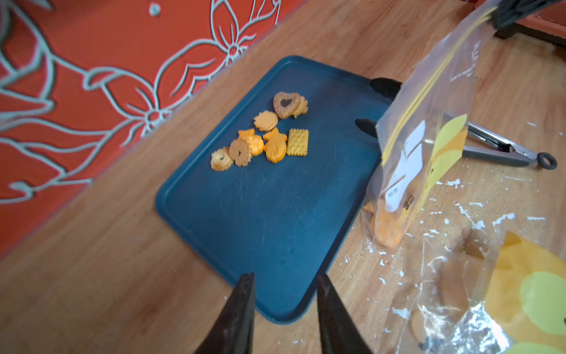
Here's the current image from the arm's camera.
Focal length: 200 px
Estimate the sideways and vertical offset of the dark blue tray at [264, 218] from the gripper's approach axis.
Left: 3.1 centimeters; down: 9.1 centimeters.
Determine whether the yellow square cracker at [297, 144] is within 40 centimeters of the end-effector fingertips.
Yep.
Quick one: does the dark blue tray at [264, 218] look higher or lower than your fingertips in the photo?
Higher.
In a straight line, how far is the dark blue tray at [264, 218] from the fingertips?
18.3 centimeters.
